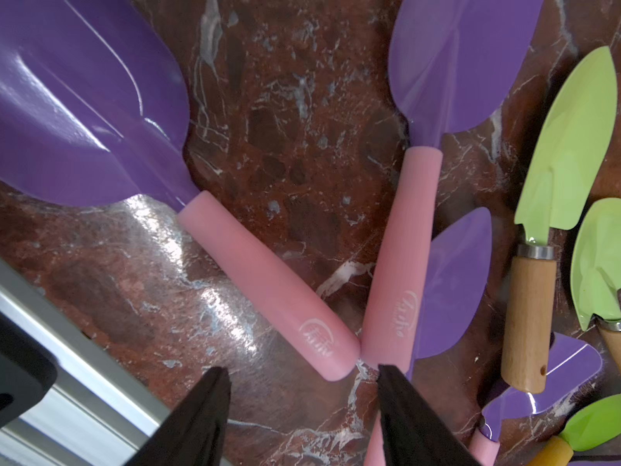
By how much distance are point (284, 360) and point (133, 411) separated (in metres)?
0.082

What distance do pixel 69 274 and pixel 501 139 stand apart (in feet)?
0.747

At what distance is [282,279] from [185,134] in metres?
0.068

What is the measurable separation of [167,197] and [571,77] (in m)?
0.211

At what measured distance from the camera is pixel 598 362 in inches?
7.92

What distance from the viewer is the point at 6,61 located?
84 millimetres

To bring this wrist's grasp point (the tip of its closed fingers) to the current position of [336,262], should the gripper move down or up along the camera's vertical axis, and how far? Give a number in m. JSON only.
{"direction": "up", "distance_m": 0.035}

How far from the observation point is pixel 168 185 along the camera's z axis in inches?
4.19

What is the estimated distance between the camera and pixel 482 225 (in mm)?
144

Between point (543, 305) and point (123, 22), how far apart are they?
247 mm

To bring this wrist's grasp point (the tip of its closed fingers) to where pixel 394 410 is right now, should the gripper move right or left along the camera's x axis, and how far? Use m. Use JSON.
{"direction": "right", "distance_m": 0.028}

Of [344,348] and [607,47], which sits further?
[607,47]

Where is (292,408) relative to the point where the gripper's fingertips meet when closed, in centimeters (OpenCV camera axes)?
(-0.9, 5.4, 7.0)

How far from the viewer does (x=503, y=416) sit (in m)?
0.221

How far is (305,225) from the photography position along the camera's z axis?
133 mm

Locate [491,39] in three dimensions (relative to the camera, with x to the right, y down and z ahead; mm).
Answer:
(85, -85, 125)

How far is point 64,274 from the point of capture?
10.8 cm

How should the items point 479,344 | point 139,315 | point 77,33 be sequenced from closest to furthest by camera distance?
1. point 77,33
2. point 139,315
3. point 479,344

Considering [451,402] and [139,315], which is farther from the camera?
[451,402]

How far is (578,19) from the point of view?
14.4cm

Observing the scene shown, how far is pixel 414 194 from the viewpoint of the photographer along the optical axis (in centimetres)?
12.4

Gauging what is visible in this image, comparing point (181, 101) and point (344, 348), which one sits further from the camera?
point (344, 348)

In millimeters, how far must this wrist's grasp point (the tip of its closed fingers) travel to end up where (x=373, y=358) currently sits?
44

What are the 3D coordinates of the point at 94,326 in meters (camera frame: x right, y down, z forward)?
(-0.100, 0.040, 0.118)

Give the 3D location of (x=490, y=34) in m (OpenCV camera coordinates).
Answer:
(0.084, -0.087, 0.124)

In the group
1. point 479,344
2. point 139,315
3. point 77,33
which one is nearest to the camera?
point 77,33

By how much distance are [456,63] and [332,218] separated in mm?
91
